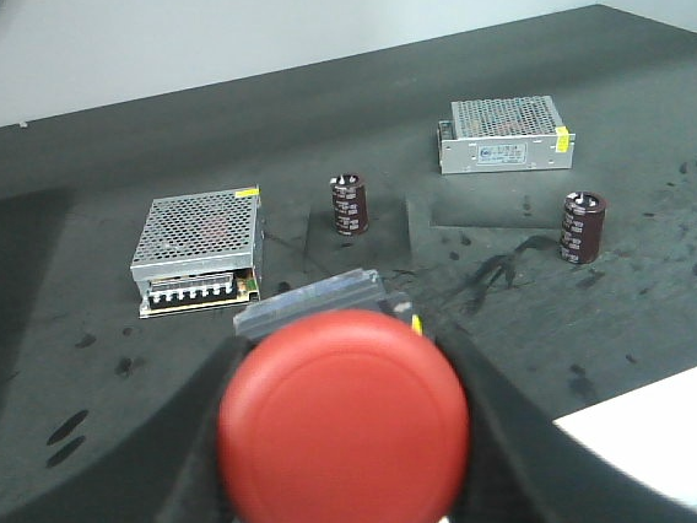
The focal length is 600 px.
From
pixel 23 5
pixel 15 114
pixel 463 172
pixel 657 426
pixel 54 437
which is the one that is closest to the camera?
pixel 657 426

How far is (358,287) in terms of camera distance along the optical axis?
154 millimetres

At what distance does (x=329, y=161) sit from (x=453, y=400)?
1.977 ft

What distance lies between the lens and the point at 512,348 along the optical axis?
42.4 cm

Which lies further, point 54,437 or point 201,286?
point 201,286

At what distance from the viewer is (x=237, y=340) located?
113 mm

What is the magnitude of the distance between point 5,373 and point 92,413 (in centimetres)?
9.1

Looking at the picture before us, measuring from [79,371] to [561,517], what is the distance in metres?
0.444

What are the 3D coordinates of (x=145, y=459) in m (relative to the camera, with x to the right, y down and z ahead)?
(-0.025, 0.025, 0.078)

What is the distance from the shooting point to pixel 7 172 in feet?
2.427

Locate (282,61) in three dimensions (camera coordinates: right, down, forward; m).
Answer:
(-0.104, -0.317, 0.945)

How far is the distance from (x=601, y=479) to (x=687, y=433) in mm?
313

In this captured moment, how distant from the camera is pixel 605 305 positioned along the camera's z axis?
0.449 m

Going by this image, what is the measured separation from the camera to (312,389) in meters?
0.090

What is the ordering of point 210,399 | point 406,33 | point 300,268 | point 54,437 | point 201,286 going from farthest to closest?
point 406,33 > point 300,268 > point 201,286 > point 54,437 > point 210,399

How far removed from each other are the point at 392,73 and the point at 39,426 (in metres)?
0.670

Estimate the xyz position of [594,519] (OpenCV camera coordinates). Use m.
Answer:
(0.025, 0.026, 0.063)

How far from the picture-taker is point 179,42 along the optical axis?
878mm

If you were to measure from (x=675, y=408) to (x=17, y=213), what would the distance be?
63.3cm

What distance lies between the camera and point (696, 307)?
44.0 cm

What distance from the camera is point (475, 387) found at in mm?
94

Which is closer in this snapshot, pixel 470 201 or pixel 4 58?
pixel 470 201

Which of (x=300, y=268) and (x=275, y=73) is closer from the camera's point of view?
(x=300, y=268)
